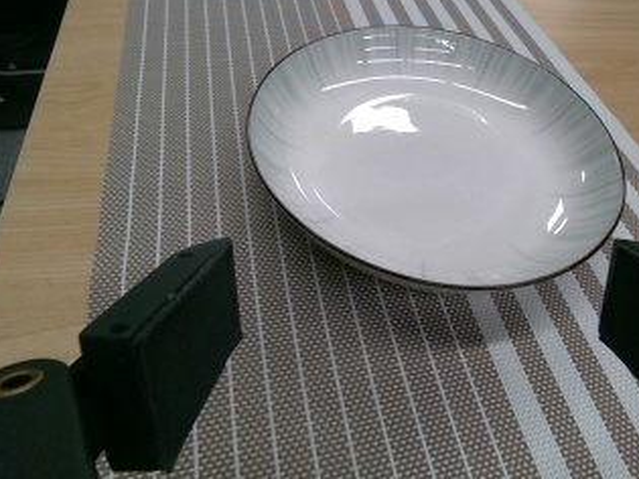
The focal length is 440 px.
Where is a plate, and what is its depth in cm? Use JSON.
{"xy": [437, 161], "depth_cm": 24.3}
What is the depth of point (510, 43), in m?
0.328
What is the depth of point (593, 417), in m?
0.170
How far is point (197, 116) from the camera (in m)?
0.239
